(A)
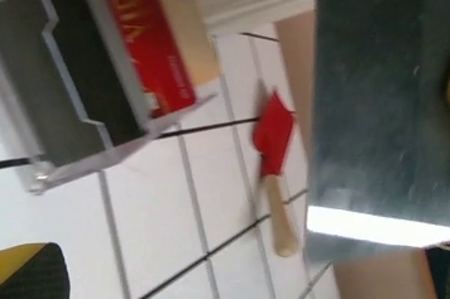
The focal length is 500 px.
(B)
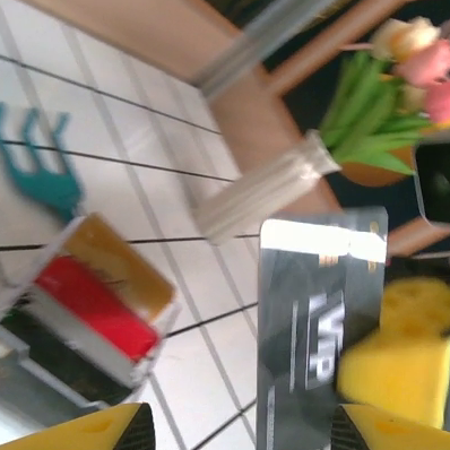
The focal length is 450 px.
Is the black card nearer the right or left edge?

right

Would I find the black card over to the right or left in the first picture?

right

